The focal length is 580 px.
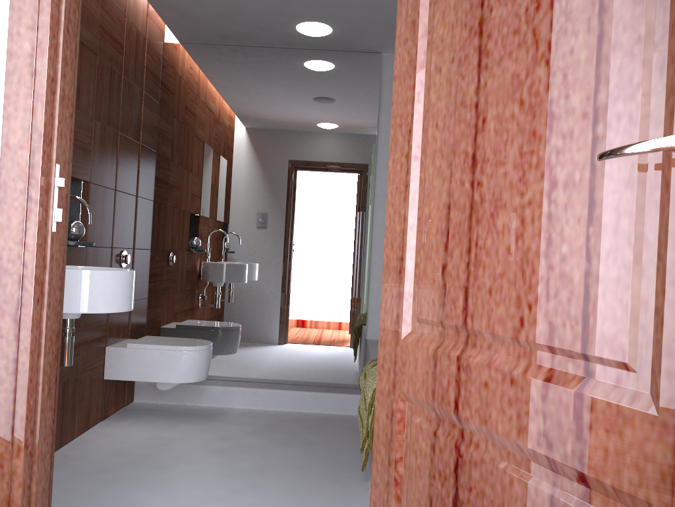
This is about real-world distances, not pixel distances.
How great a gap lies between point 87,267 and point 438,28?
82.6 inches

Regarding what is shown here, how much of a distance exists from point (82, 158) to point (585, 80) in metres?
2.61

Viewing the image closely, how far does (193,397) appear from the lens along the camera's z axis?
12.0ft

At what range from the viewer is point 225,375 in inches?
150

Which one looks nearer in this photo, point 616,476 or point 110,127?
point 616,476

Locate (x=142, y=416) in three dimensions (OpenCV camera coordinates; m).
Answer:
(-1.12, 0.93, 3.35)

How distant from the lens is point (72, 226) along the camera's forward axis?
268cm

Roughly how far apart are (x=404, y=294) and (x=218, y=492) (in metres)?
1.69

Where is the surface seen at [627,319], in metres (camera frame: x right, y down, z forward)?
(0.31, 0.07, 0.63)

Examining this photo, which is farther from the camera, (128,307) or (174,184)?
(174,184)

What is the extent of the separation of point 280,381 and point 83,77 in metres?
2.13

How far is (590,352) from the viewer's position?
2.20ft

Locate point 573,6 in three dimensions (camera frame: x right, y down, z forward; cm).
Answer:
(29, -30, 72)

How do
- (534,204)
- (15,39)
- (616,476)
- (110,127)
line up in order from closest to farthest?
(616,476), (534,204), (15,39), (110,127)

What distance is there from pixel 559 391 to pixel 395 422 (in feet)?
1.33

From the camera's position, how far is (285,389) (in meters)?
3.68

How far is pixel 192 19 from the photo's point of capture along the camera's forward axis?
3449 mm

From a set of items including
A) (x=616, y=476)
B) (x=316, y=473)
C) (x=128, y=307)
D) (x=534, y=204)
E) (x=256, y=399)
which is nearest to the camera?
(x=616, y=476)

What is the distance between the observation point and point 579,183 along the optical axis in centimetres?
70

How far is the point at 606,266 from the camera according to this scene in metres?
0.66

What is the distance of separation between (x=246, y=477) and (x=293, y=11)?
243 cm

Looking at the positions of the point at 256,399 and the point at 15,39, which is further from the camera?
the point at 256,399

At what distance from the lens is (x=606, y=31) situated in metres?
0.67
